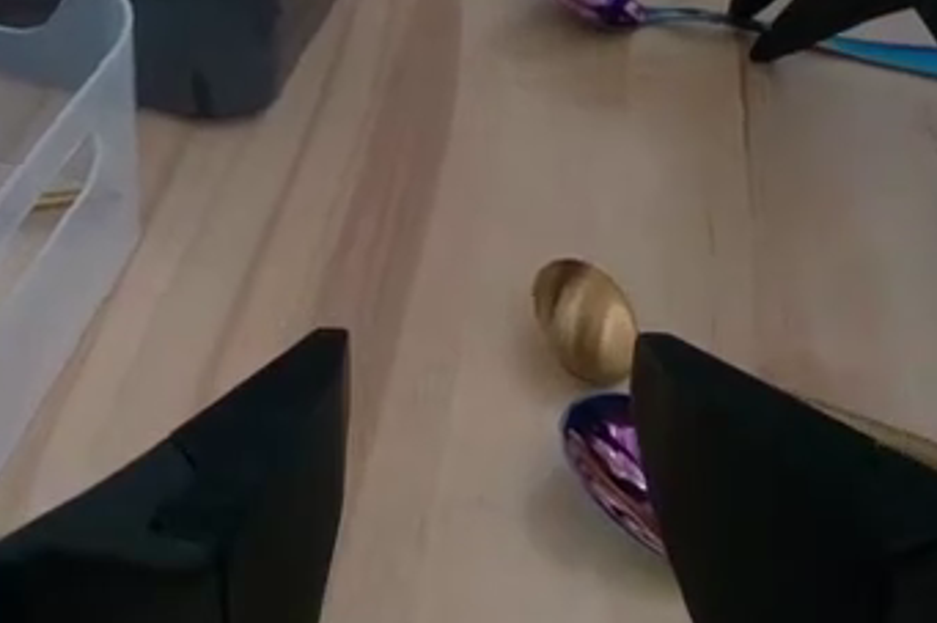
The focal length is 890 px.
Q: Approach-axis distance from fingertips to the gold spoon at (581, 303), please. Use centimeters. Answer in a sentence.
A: The gold spoon at (581, 303) is 14.1 centimeters ahead.
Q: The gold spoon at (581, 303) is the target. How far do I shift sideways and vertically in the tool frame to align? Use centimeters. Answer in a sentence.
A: The gripper should go 3.5 centimeters to the right and 5.4 centimeters down.
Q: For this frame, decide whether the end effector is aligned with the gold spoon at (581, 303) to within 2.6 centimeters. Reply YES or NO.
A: NO
